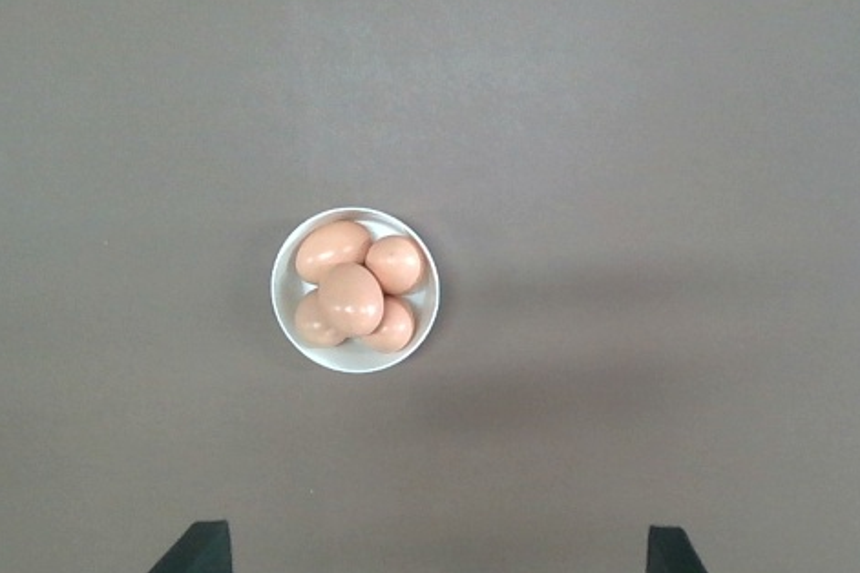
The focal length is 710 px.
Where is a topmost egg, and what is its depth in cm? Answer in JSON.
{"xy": [333, 245], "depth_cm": 50.3}
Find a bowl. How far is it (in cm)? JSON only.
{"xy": [353, 356], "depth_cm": 51.6}
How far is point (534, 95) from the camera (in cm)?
52.3
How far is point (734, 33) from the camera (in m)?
0.517
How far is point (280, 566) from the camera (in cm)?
58.5
